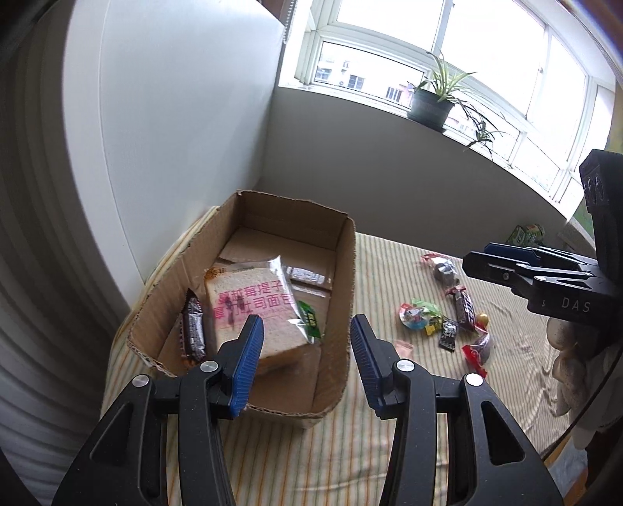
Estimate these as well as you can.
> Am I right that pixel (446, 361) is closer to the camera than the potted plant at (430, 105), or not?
Yep
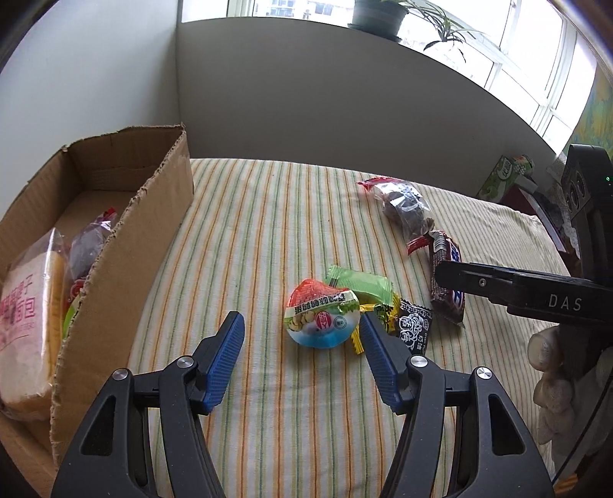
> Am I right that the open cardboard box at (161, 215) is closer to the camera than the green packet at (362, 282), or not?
Yep
